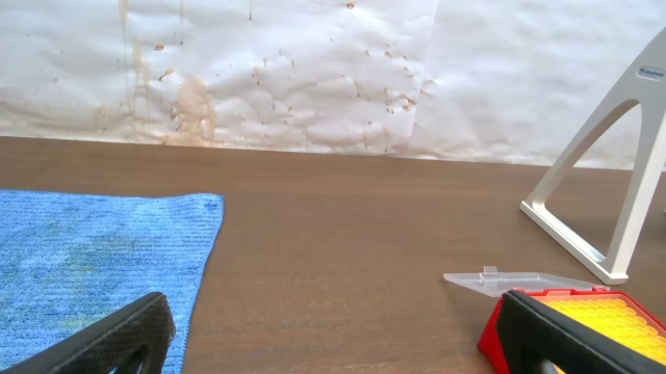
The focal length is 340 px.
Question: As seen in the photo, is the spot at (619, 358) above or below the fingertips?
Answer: The spot at (619, 358) appears below the fingertips in the photo.

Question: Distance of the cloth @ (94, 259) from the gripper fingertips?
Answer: About 32.7 cm from the cloth @ (94, 259).

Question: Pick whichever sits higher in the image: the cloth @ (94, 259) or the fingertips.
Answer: In the image, the cloth @ (94, 259) appears higher than the fingertips.

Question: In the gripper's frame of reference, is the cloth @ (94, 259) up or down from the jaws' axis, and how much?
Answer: You'd move 13.5 cm down.

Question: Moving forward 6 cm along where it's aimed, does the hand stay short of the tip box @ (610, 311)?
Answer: yes

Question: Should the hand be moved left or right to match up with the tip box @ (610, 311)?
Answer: That's right.

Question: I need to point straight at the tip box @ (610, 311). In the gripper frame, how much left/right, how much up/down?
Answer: Shift 22.3 cm right and 13.7 cm down.

